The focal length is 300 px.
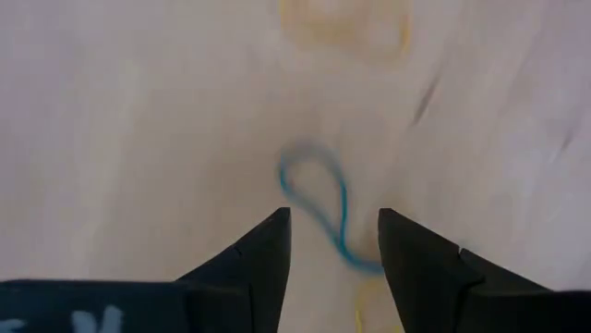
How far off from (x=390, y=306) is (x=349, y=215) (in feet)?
0.21

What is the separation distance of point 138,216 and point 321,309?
0.12 m

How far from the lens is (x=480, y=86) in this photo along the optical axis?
0.17 m

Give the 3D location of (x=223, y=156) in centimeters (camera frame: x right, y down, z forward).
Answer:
(-4.1, -0.7, 16.4)

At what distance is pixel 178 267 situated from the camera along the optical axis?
0.17m

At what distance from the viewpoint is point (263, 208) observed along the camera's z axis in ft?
0.56

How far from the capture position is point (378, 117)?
0.540 feet

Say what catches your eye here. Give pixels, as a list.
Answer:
- thin blue rubber band [322,205]

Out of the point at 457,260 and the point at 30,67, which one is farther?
the point at 30,67

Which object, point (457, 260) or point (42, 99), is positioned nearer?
point (457, 260)

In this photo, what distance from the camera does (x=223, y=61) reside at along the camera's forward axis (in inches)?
6.17

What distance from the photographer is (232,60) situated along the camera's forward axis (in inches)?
6.17

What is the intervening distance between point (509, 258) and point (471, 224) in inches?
1.36

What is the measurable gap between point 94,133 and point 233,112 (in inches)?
2.97

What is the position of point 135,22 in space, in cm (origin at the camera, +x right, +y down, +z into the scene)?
(-8.4, -7.6, 15.2)

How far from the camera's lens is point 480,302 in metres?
0.05

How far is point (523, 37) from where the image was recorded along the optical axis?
6.36 inches

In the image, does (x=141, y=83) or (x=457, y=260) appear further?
(x=141, y=83)
